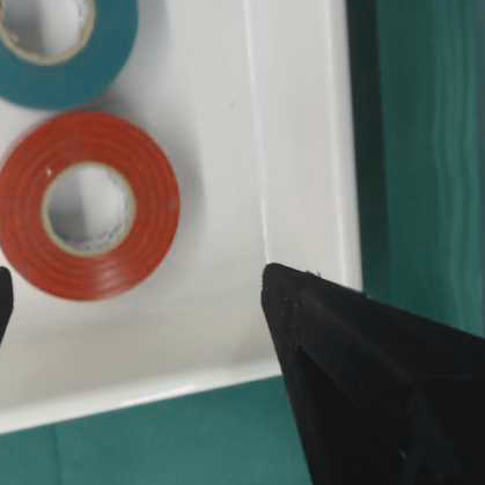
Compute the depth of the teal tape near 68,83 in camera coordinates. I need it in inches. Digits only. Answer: 11.1
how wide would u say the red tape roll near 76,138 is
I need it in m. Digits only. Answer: 0.072
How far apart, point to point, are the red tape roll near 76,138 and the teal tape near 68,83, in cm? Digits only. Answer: 2.0
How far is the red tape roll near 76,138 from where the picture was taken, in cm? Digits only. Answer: 28.6
